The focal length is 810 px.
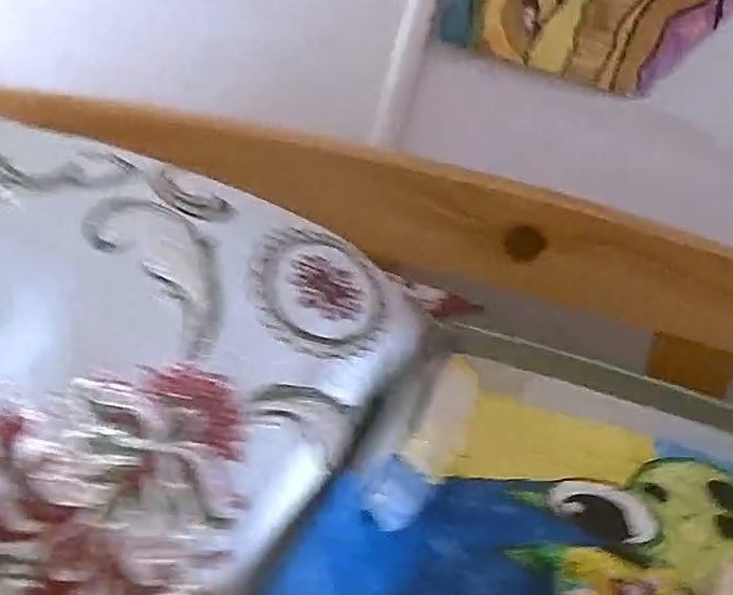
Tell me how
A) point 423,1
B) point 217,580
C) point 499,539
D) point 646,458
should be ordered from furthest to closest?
point 423,1, point 646,458, point 499,539, point 217,580

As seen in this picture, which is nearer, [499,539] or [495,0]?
[499,539]

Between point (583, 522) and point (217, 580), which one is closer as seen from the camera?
point (217, 580)

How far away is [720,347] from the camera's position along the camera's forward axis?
1.302 feet

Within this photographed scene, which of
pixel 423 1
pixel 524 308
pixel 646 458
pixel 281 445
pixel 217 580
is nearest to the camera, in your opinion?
pixel 217 580

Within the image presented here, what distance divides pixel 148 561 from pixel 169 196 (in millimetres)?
153

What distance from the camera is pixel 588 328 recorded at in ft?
1.34

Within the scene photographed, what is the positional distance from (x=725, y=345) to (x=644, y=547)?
137 mm

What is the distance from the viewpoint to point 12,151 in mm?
306

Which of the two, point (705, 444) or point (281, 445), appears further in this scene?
point (705, 444)

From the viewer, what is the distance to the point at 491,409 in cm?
38.6

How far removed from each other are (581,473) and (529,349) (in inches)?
2.72

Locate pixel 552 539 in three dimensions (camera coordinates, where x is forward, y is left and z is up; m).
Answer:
(0.313, -0.076, -0.100)

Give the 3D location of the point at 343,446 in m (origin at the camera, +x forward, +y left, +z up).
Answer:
(0.295, 0.009, -0.055)

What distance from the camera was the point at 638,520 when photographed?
1.090 feet

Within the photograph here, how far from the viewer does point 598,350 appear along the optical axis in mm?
410

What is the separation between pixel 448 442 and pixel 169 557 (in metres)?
0.16

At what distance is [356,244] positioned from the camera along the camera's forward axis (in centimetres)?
41.9

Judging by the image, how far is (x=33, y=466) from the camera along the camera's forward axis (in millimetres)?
239

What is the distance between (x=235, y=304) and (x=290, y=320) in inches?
0.91

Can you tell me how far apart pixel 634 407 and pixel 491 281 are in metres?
0.10

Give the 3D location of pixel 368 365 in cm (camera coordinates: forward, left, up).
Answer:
(32.8, -0.1, -2.8)

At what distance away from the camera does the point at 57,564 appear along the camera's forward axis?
0.725ft
